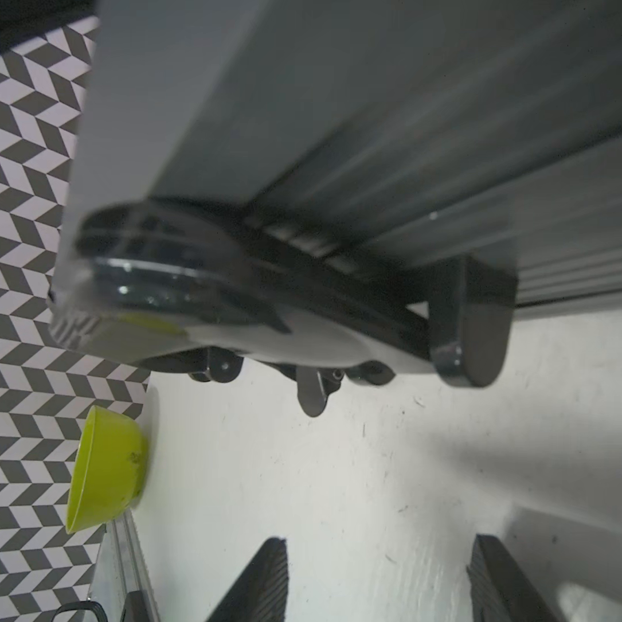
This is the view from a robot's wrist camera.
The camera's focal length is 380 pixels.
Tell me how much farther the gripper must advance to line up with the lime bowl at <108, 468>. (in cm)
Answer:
Around 20.2 cm to go.
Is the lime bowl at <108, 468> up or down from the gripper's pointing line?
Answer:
Move down.
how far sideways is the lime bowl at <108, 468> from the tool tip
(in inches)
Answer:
That's 8.8 in to the left.
